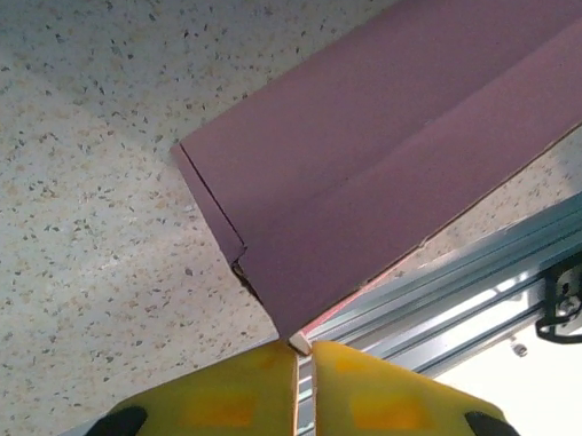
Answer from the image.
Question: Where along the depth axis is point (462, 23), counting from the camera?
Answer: 15.6 centimetres

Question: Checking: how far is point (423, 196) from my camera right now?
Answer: 10.5 centimetres

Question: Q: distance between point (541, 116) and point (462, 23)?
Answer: 6.6 centimetres

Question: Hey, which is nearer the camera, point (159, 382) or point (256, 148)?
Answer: Point (256, 148)

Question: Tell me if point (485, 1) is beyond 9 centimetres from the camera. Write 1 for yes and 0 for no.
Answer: 1

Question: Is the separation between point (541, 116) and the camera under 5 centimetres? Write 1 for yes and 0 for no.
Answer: 0

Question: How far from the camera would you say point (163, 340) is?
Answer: 24.8 centimetres

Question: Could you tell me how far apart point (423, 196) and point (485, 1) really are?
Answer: 10.3 centimetres

